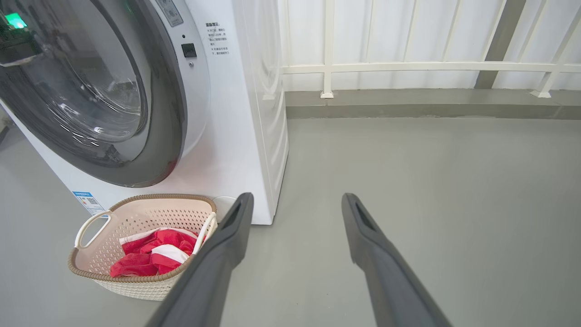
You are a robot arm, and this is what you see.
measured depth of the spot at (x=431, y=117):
104.9 centimetres
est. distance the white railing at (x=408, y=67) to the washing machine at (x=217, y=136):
103.5 centimetres
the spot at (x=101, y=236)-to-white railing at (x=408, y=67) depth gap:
56.6 centimetres
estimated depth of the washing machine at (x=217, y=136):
43.1 centimetres
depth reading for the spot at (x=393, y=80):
121.4 centimetres
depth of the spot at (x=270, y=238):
55.9 centimetres
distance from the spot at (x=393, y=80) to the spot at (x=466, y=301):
110.8 centimetres
